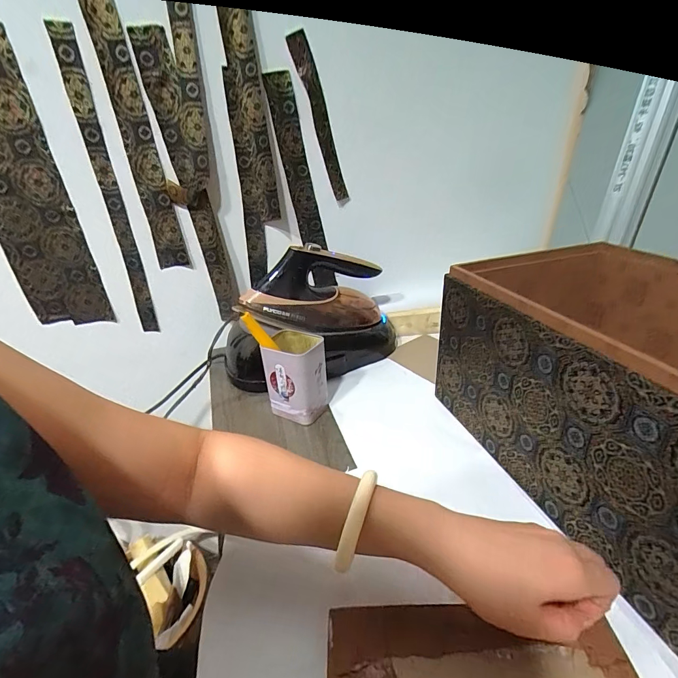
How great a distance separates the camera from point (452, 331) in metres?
0.48

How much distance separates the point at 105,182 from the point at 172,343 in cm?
27.3

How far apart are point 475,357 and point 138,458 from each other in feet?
1.19

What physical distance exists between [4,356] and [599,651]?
1.512ft

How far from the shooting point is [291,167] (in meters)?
0.55

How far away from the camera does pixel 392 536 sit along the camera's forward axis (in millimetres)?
279

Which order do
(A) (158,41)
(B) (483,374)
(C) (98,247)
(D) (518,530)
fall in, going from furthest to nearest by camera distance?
(C) (98,247) → (A) (158,41) → (B) (483,374) → (D) (518,530)

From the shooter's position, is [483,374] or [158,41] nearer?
[483,374]

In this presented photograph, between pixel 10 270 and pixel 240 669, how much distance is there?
62.8 cm

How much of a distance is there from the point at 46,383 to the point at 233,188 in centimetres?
42.2

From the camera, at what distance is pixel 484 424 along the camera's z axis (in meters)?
0.46

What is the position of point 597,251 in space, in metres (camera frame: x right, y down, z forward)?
(0.367, -0.124, 0.534)

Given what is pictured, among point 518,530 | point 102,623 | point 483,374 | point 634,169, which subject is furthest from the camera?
point 634,169

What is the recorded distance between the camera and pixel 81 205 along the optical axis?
554mm

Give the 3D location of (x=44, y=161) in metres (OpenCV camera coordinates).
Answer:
(-0.408, -0.246, 0.523)

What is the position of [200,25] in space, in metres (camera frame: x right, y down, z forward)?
(-0.177, -0.402, 0.482)

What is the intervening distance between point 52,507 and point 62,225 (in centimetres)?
51.6

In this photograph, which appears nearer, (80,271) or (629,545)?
(629,545)

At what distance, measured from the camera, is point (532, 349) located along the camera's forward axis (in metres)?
0.36

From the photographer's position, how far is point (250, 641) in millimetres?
304

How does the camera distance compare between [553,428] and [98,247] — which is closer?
[553,428]

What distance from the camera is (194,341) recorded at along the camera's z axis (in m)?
0.69

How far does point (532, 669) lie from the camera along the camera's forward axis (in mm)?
265
